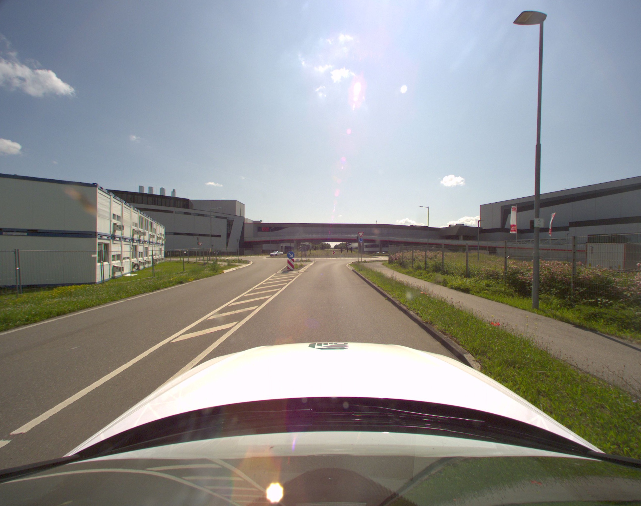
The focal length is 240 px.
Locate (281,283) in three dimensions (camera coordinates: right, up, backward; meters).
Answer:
(-2.10, -1.51, -11.53)

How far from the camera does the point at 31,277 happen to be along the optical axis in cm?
1229

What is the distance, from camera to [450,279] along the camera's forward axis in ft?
39.0

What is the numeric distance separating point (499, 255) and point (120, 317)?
12509mm

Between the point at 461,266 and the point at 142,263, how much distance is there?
26426 mm

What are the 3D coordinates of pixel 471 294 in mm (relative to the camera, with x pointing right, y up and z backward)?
(5424, -1565, -8864)

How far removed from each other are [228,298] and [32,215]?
1291 centimetres

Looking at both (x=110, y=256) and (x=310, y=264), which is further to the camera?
(x=310, y=264)

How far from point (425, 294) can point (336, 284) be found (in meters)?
4.90

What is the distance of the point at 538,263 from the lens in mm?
8172

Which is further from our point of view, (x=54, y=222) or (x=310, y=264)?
(x=310, y=264)

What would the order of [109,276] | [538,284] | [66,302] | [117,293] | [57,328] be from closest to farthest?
[57,328] < [66,302] < [538,284] < [117,293] < [109,276]

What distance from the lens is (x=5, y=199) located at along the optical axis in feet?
38.9

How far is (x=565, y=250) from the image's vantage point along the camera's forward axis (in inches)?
271

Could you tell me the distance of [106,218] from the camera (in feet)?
48.5

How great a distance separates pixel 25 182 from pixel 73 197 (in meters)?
1.89

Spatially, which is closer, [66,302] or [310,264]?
[66,302]

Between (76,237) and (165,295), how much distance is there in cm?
911

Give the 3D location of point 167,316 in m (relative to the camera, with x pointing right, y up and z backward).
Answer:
(-3.80, -1.55, -5.77)

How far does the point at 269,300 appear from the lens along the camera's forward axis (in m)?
7.54

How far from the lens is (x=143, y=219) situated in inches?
953

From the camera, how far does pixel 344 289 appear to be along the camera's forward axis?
9.60 meters

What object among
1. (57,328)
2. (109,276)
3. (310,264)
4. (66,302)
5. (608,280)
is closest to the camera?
(57,328)
